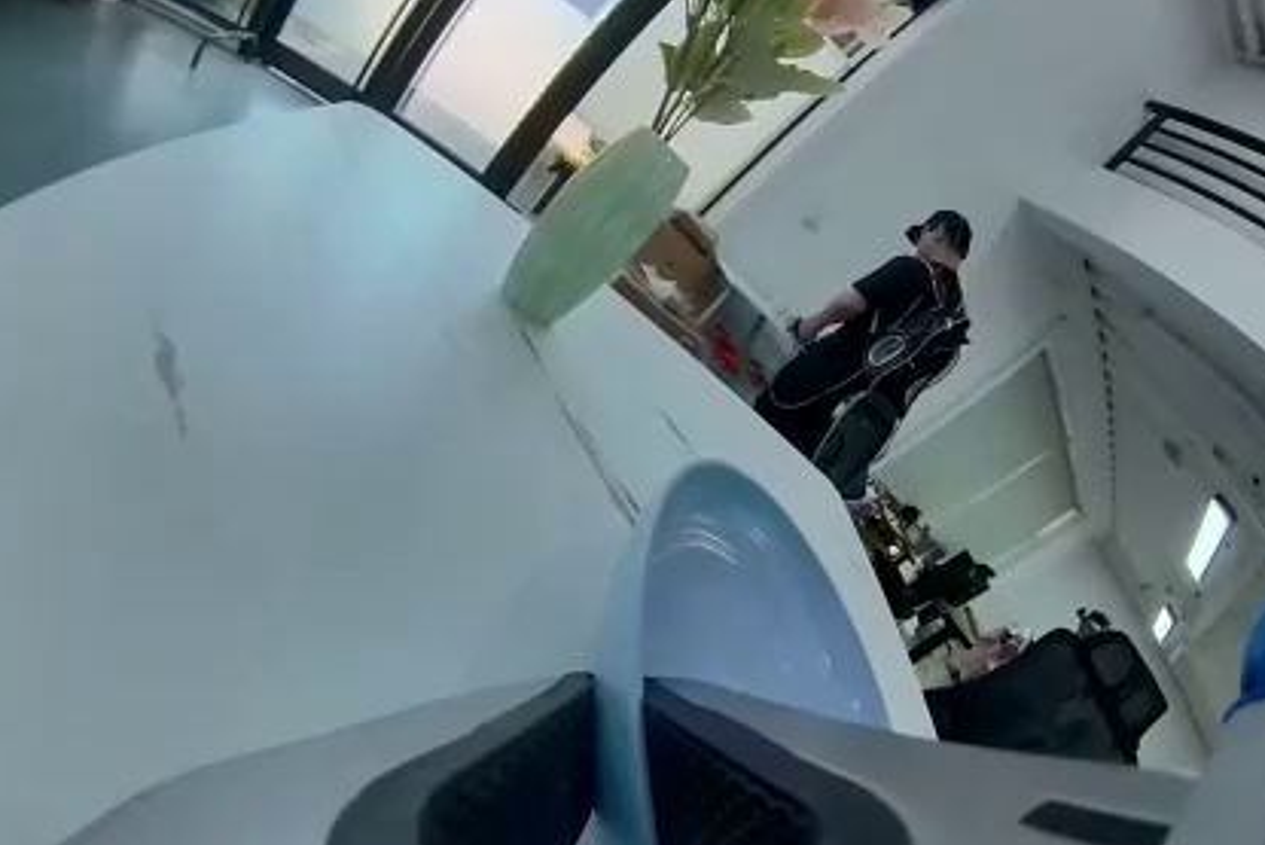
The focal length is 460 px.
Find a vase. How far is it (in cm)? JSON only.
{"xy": [605, 221], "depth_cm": 22.5}
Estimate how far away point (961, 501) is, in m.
3.804
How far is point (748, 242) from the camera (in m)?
2.204
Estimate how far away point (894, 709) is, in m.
0.332
